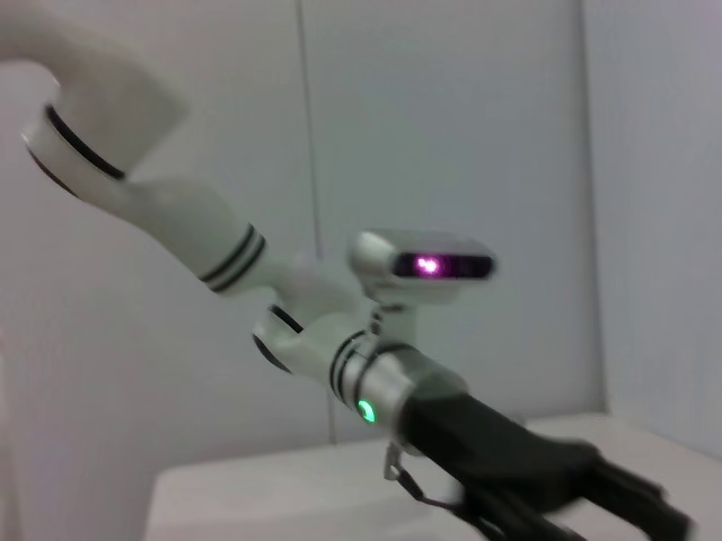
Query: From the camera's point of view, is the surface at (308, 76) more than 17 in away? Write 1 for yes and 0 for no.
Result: 1
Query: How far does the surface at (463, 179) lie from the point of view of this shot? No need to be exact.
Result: About 88 cm.
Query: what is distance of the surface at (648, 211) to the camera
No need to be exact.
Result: About 83 cm.
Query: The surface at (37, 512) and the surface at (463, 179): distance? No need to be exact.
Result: About 65 cm.
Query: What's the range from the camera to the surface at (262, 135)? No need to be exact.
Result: About 82 cm.
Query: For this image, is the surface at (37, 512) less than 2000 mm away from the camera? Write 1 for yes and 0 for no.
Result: 1
